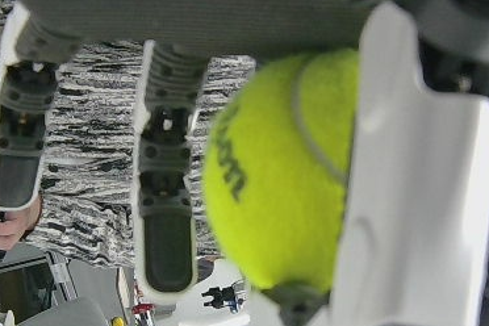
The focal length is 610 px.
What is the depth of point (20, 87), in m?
0.18
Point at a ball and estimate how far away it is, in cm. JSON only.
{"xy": [284, 171], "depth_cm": 10.1}
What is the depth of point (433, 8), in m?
0.07
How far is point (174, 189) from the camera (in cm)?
20.0
